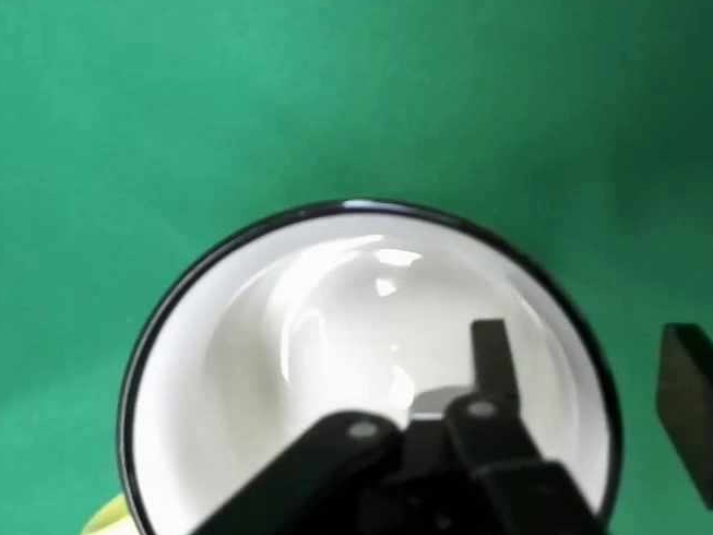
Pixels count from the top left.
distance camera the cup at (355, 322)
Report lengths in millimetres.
225 millimetres
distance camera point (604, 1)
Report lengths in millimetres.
223 millimetres
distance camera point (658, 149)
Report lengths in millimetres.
226 millimetres
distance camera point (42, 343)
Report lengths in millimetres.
254 millimetres
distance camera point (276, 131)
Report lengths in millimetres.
238 millimetres
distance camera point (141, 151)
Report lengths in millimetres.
244 millimetres
